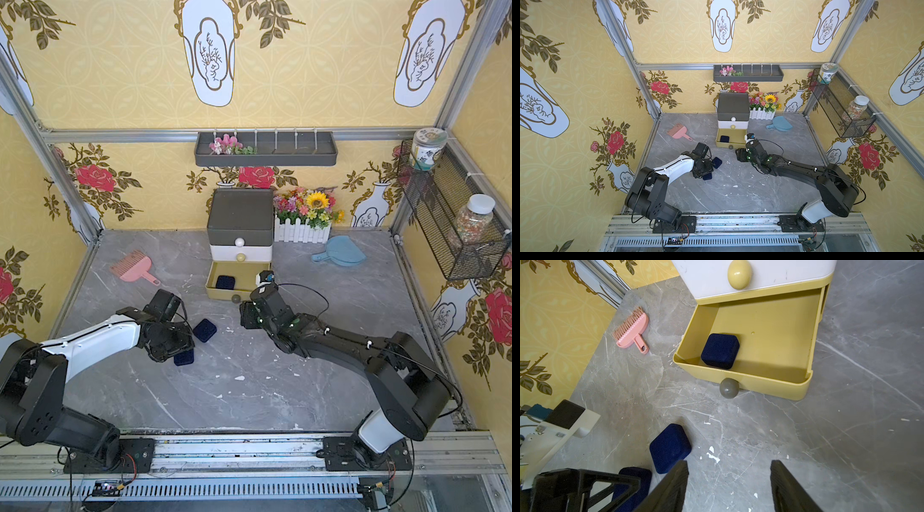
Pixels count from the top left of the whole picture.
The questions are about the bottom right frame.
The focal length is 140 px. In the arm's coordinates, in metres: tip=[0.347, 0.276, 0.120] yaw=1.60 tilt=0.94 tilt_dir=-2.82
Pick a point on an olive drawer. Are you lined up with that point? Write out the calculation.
Olive drawer: at (771, 325)
Going straight down, the gripper lands at: (757, 461)
Error right in the image ≈ 0.043 m
Error up in the image ≈ 0.203 m
Image right, in the arm's axes = (cos(yaw), sin(yaw)) = (cos(1.60), sin(1.60)) = (-0.029, 1.000)
Image up, in the arm's axes = (-sin(yaw), cos(yaw)) = (-1.000, -0.029)
Move = error right · image right + error up · image up = 0.043 · (-0.029, 1.000) + 0.203 · (-1.000, -0.029) = (-0.204, 0.037) m
Goal = tip + move = (0.347, 0.276) + (-0.204, 0.037) = (0.143, 0.313) m
Length of the move = √((-0.204)² + 0.037²) = 0.207 m
Lined up (within 0.02 m)? 0.207 ≥ 0.02, so no
